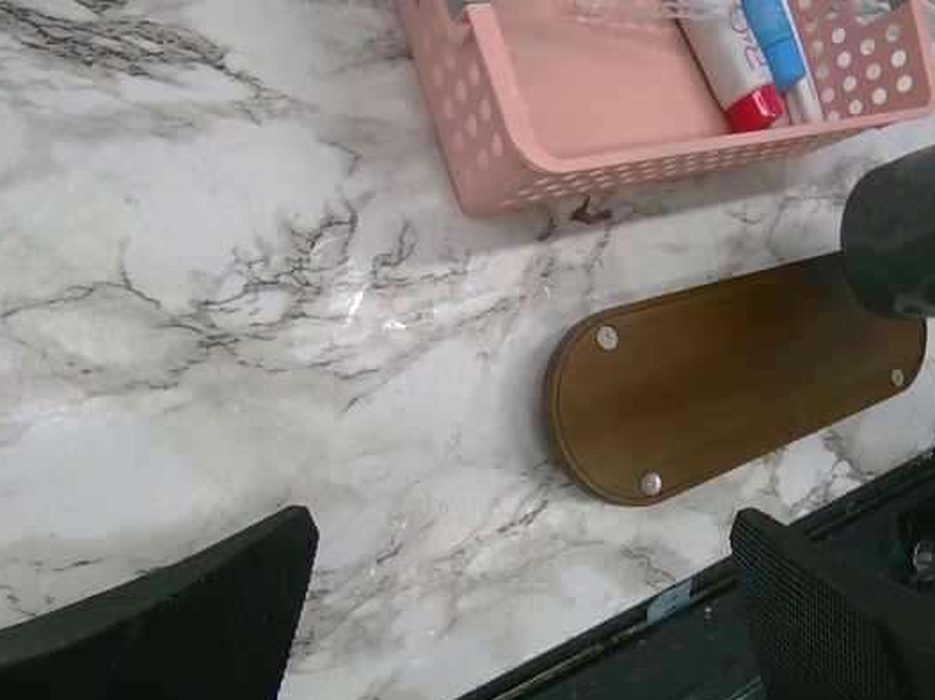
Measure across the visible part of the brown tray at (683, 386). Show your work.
Real size ~ 10.2 cm
Edges: (695, 289), (769, 452)
Size in pixels = sqrt((769 - 695)**2 + (452 - 289)**2) = 179 px
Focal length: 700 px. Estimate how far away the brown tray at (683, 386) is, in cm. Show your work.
Depth = focal length * real size / size in pixels = 700 * 10.2 / 179 = 39.9 cm
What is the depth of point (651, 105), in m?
0.39
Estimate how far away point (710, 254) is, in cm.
41.5
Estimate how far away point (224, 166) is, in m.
0.28
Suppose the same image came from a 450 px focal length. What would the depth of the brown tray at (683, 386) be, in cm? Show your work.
Depth = focal length * real size / size in pixels = 450 * 10.2 / 179 = 25.6 cm
